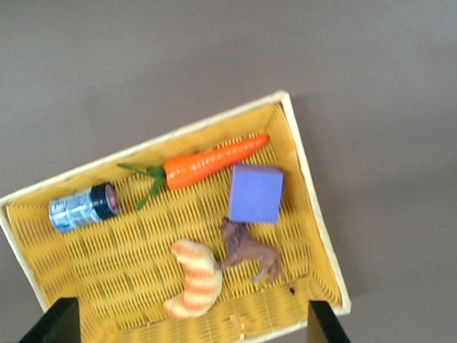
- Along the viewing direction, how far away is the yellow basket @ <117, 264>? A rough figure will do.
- Approx. 553mm
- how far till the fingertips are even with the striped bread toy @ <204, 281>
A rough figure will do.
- Approx. 339mm
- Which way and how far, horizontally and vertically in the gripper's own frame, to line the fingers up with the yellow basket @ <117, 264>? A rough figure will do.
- Left: 137mm and down: 122mm
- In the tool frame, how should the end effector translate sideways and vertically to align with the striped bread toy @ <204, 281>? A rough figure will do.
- Left: 11mm and down: 131mm
